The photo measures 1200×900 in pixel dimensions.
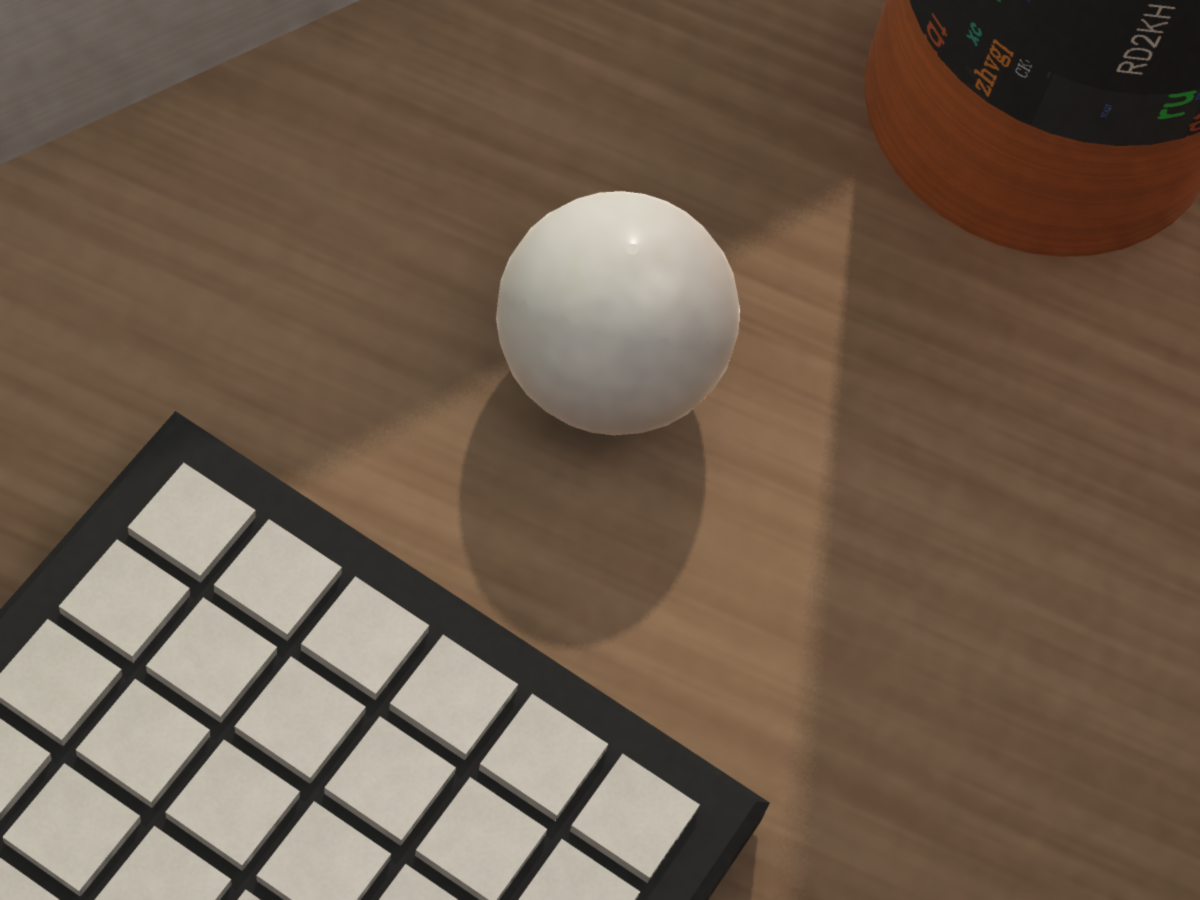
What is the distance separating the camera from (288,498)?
461mm

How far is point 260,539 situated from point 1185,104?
0.189 meters

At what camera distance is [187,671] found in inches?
17.35

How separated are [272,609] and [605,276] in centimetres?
8.3

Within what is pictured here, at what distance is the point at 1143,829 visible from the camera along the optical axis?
0.465 m

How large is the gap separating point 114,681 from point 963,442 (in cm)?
17.0

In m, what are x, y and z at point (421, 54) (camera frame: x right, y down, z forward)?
(-0.037, -0.082, 0.527)

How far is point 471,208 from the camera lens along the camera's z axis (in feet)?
1.677

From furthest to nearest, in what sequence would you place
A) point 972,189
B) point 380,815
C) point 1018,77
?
1. point 972,189
2. point 1018,77
3. point 380,815

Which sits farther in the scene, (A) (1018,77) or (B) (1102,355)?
(B) (1102,355)

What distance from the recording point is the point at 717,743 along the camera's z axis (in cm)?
46.3

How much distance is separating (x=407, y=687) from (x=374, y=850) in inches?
1.18

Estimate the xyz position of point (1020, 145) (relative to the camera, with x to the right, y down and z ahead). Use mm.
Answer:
(81, -59, 492)

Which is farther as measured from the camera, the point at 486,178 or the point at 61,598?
the point at 486,178

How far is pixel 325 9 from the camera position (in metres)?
0.527

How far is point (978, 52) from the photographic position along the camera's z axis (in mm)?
479

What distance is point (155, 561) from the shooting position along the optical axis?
45.3cm
